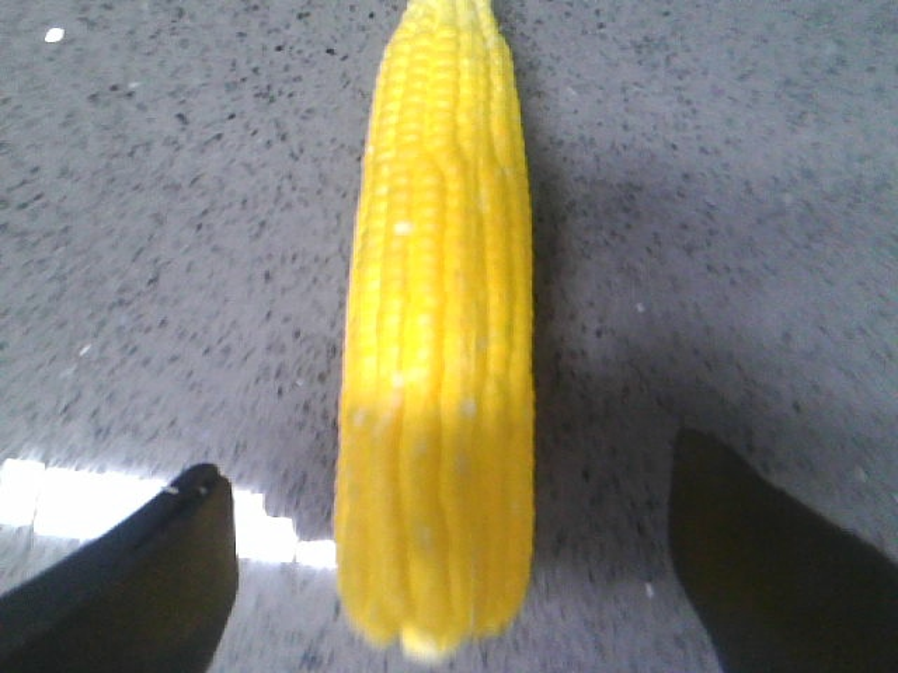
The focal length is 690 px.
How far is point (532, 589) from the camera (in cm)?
20.2
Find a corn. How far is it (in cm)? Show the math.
Pixel: (435, 463)
Opposite edges: (347, 330), (531, 330)
Size in the image = 531 - 347 = 184 px
True size ≈ 4.6 cm
Distance = focal length · true size / size in the image = 690 · 4.6 / 184 = 17.2 cm
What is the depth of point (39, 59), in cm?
21.0
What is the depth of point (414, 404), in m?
0.160
